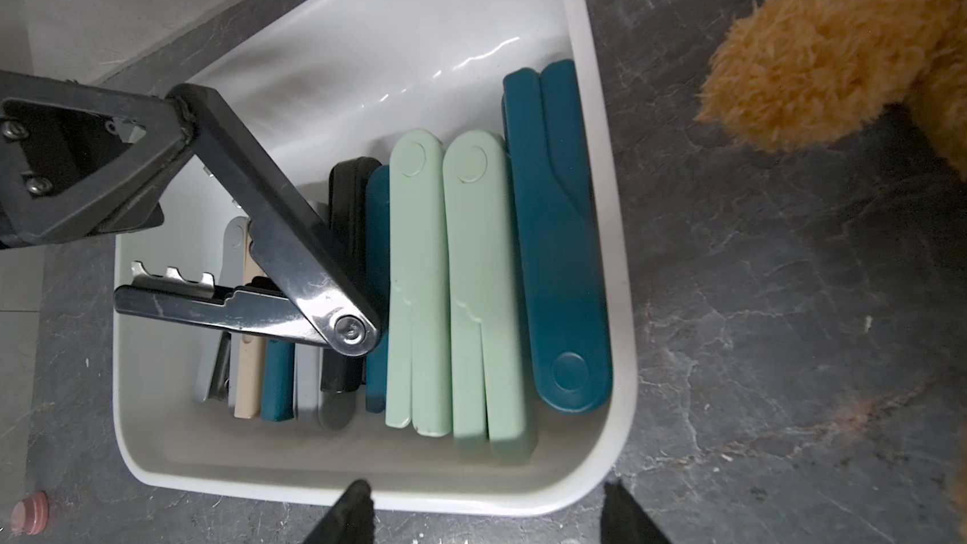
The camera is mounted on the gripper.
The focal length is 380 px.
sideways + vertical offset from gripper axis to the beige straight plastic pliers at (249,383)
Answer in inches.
left: 6.5, down: 3.4
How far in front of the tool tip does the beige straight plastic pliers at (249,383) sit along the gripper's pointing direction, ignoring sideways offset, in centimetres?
14.0
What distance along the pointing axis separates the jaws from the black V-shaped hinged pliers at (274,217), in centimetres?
10.7
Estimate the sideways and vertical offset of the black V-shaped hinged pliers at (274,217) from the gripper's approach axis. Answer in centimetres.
left: 10.1, up: 3.3
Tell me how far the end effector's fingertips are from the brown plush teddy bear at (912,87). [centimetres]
18.7
